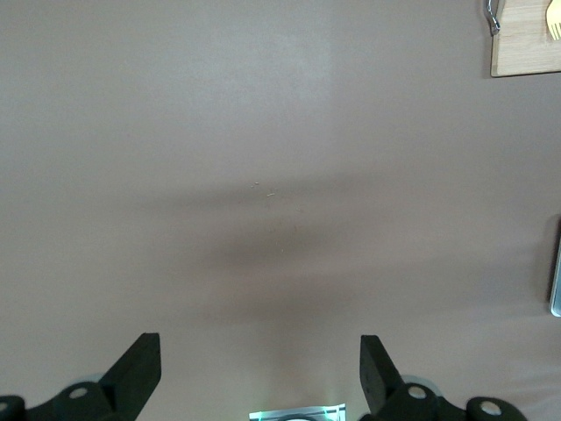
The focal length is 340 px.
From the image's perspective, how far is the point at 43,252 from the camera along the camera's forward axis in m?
0.562

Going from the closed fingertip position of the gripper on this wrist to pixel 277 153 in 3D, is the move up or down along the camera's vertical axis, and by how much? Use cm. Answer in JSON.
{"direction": "up", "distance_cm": 15.9}

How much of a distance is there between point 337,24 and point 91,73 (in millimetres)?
365

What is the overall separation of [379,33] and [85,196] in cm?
51.8

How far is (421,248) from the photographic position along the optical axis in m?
0.601

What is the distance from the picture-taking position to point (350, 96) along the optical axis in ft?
1.707

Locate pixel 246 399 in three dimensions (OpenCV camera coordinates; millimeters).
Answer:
(-73, 370, 675)

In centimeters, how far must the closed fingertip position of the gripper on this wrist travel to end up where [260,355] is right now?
52.6

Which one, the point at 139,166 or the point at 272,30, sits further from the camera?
the point at 139,166

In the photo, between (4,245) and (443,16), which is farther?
(4,245)

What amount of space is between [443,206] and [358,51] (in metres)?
0.292

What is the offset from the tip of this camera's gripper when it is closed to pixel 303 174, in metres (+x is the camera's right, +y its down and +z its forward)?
(0.043, -0.127, 0.386)

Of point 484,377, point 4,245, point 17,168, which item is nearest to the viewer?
point 17,168

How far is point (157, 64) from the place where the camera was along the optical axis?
0.491 metres

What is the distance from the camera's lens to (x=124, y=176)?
1.754ft

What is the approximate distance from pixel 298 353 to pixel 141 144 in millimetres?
468

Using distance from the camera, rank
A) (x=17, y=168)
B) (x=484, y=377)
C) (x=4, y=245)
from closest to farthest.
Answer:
(x=17, y=168)
(x=4, y=245)
(x=484, y=377)

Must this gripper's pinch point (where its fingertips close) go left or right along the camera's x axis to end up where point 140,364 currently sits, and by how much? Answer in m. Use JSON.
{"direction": "left", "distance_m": 0.045}

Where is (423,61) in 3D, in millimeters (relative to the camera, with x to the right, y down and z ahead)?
(213, -231, 512)

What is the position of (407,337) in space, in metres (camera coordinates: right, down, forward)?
(0.240, 0.238, 0.654)

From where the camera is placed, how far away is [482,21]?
50.0 centimetres

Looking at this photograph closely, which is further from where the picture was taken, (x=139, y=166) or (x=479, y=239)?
(x=479, y=239)

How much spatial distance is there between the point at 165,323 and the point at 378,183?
1.476 ft

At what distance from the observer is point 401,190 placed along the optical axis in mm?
568

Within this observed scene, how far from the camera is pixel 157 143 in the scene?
523mm

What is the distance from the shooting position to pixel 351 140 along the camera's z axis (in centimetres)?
54.0

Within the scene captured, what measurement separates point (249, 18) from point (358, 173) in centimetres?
28.2
